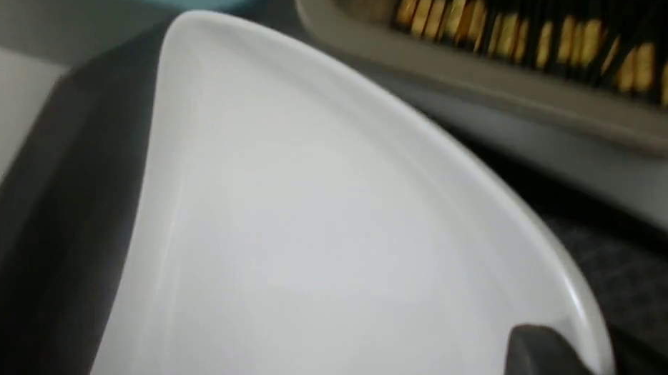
How much is the distance from the spot at pixel x=563, y=152 to the spot at pixel x=69, y=320 (cm)? Leave out the unit. -> 26.9
camera to the spot at pixel x=506, y=36 distance pls
[cm] Leave out the unit. -> 31.9
Measure the spot at pixel x=506, y=36 to the spot at pixel x=82, y=8, straight line. [cm] Leave out the unit. -> 23.5
What's the 3D distance the spot at pixel x=9, y=55 to the spot at pixel x=207, y=3 (cm)? Leave out the unit. -> 17.0
Which is the more distant of the spot at pixel x=526, y=1 and the spot at pixel x=207, y=3? -> spot at pixel x=526, y=1
